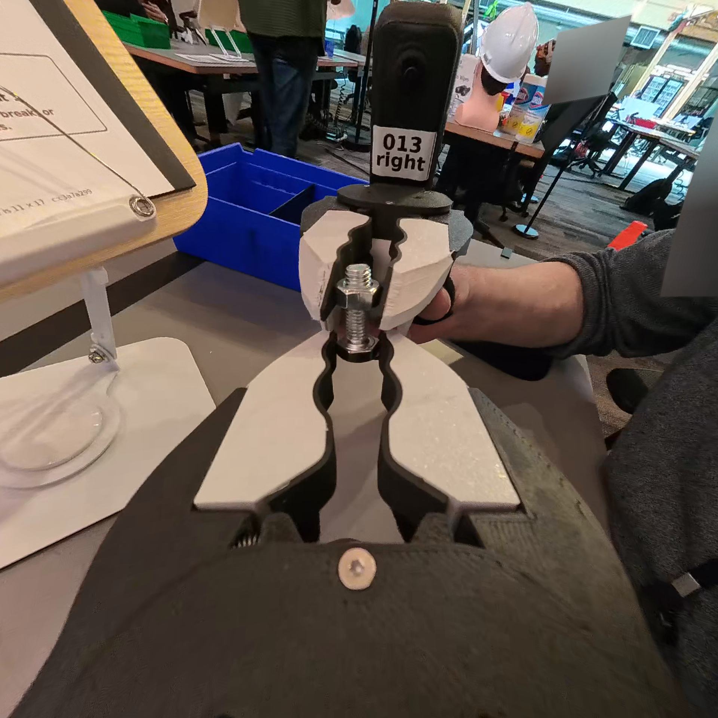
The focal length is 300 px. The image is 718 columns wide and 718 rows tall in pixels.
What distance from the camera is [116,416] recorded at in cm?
26.1

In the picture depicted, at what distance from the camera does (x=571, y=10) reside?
4.23m

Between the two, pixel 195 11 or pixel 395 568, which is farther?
pixel 195 11

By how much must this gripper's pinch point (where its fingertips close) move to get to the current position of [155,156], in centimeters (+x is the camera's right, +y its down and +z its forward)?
(-13.5, -12.3, 5.7)

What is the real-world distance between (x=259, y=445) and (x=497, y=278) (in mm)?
305

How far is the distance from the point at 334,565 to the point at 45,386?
1.161 ft

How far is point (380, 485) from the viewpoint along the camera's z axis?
0.08 metres

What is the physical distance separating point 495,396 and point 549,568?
33.8cm

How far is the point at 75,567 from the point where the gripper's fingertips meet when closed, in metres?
0.24

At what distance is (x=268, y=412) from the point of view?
0.08 metres

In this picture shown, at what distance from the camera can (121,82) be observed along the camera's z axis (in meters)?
0.19

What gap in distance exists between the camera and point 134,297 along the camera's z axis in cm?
36.8

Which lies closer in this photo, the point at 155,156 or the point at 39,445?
the point at 155,156

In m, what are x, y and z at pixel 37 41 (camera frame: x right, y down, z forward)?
(-0.175, -0.173, 0.165)

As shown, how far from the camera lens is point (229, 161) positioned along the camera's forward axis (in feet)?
1.63

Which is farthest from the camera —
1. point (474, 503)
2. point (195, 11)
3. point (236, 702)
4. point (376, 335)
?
point (195, 11)

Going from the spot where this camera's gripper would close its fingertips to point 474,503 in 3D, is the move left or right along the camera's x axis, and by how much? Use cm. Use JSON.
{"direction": "right", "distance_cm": 2.4}

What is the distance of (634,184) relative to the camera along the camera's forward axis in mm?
4498

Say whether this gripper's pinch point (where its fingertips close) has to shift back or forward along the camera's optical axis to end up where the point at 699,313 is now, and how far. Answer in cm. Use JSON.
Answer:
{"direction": "forward", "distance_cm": 15.5}

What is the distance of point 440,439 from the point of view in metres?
0.08

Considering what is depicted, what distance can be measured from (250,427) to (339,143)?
442.6 centimetres

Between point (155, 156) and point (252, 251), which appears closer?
point (155, 156)

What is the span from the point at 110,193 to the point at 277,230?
203mm

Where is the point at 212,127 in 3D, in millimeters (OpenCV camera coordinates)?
(-1195, -1896, 2466)

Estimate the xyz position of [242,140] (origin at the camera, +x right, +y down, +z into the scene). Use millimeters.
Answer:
(-1099, -2059, 2843)

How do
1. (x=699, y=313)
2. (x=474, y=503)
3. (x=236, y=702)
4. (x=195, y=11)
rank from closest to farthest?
(x=236, y=702), (x=474, y=503), (x=699, y=313), (x=195, y=11)

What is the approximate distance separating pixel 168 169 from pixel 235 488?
0.23 m
